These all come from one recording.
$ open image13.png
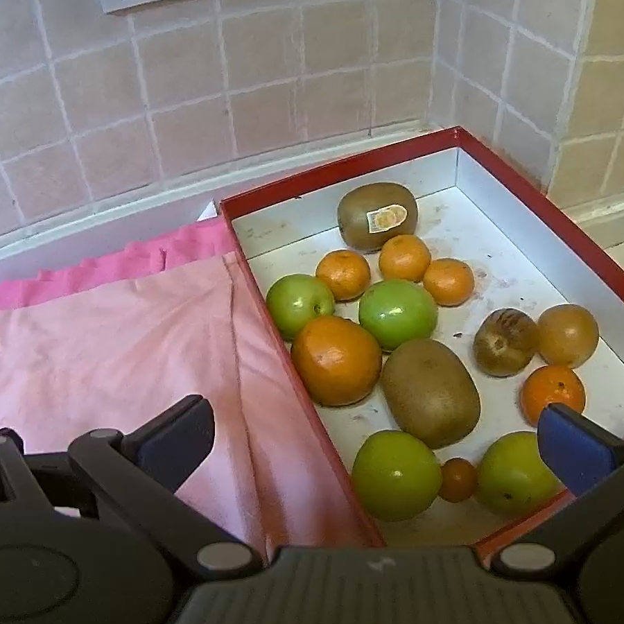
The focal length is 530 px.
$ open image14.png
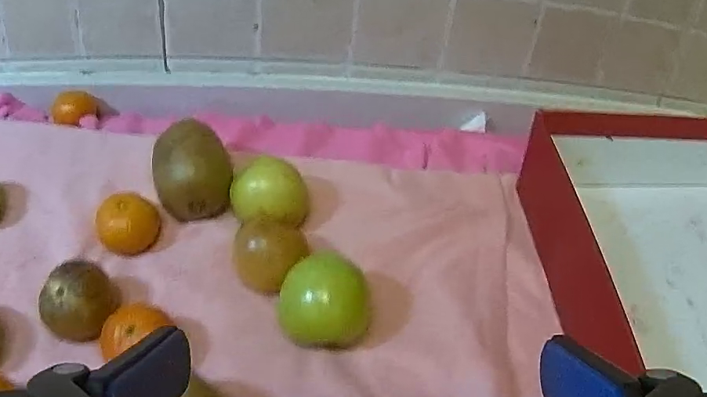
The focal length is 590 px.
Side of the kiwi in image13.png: right.
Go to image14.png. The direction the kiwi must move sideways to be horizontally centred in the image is right.
